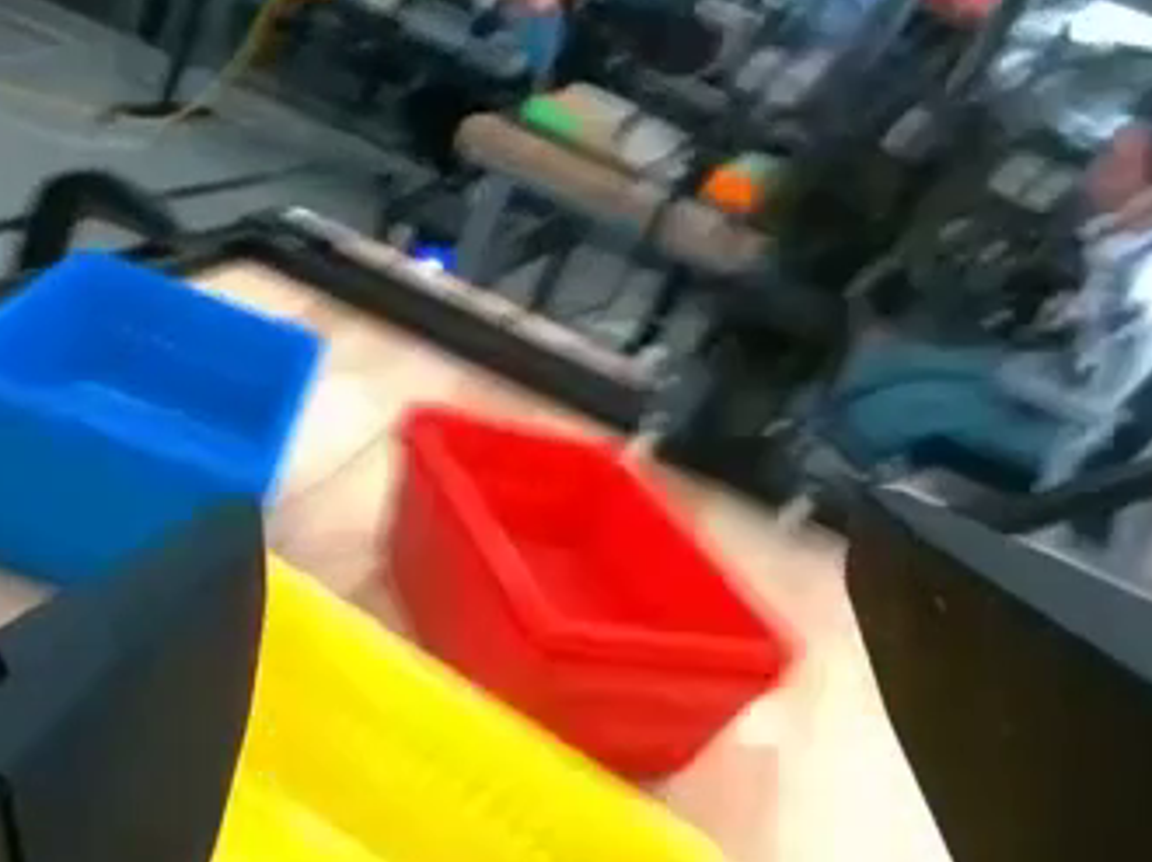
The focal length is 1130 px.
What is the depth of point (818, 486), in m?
0.756
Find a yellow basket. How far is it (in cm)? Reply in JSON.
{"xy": [445, 793], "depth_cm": 30.0}
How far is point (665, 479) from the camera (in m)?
0.727
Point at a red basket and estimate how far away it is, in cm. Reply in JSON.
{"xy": [570, 567], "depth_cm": 51.6}
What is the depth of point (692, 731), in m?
0.408
